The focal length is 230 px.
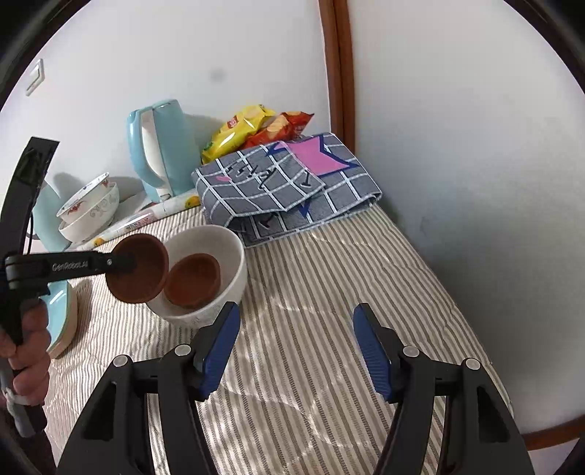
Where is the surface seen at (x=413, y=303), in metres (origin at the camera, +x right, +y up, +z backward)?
(0.130, -0.060, -0.223)

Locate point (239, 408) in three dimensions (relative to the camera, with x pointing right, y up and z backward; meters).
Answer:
(-0.053, -0.147, -0.164)

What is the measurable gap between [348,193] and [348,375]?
0.797 feet

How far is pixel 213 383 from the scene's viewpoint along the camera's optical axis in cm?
6.9

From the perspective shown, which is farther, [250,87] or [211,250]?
[250,87]

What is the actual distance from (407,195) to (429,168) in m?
0.097

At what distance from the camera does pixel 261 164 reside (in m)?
0.347

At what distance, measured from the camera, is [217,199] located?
283mm

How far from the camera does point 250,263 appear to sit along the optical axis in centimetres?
28.3

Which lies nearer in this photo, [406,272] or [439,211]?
[406,272]

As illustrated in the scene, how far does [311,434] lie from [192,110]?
622mm

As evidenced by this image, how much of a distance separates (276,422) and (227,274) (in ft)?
0.528

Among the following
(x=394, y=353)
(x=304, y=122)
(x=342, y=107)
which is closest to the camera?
(x=394, y=353)

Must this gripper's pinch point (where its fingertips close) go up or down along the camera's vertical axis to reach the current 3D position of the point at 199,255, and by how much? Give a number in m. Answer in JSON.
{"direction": "up", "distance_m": 0.029}

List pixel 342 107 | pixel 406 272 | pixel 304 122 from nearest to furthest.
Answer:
pixel 406 272, pixel 304 122, pixel 342 107

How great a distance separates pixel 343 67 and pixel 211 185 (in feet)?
1.426

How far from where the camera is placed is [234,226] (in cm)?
31.2

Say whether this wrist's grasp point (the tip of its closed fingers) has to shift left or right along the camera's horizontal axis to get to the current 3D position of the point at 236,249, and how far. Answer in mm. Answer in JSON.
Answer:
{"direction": "left", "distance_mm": 64}

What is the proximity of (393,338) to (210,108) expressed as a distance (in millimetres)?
571

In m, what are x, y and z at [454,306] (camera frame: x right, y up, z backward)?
(0.186, -0.067, -0.213)

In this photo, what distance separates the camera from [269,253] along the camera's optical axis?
0.959 feet

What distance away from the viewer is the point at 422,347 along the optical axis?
187 millimetres

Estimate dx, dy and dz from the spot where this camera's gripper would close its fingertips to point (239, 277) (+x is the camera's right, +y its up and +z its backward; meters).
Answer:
(-0.054, 0.011, -0.071)

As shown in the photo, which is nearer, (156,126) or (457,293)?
(156,126)

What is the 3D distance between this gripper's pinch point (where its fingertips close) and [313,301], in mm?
113

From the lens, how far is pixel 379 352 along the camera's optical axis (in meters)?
0.076

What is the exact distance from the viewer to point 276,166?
348 mm
